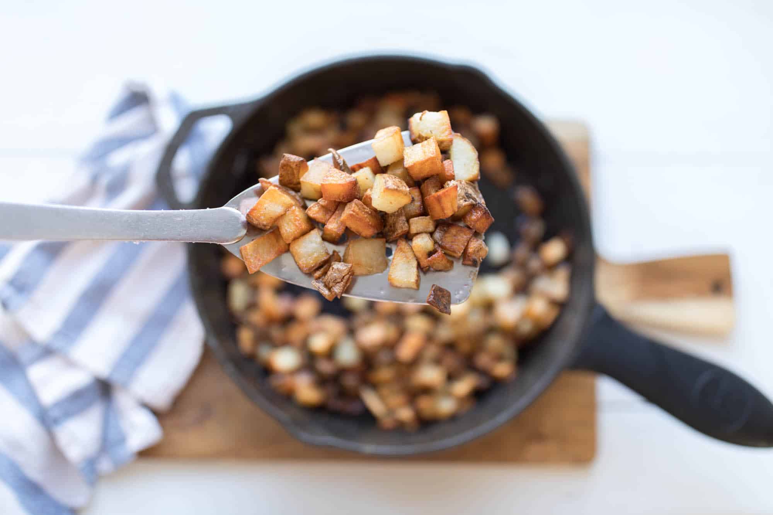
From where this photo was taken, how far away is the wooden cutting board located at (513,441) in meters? 0.610 m
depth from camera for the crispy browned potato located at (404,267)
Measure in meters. 0.444 m
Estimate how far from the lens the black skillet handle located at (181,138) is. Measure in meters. 0.560 m
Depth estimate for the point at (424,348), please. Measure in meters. 0.615 m
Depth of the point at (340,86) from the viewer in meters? 0.620 m
